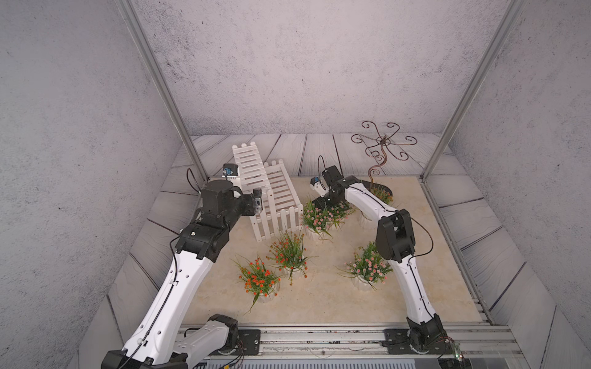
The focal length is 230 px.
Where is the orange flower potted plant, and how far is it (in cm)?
(258, 282), 72.2 cm
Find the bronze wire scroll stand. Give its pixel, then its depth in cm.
(382, 141), 92.5 cm
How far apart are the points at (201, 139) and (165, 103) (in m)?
0.21
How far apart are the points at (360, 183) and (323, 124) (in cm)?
40.2
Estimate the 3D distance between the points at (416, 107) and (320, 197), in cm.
55.4
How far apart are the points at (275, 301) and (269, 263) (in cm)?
17.7
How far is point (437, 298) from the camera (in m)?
0.83
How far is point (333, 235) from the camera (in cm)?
100.6
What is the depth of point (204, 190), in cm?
48.6
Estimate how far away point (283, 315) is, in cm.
80.7
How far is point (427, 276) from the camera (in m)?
0.89
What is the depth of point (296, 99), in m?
0.96
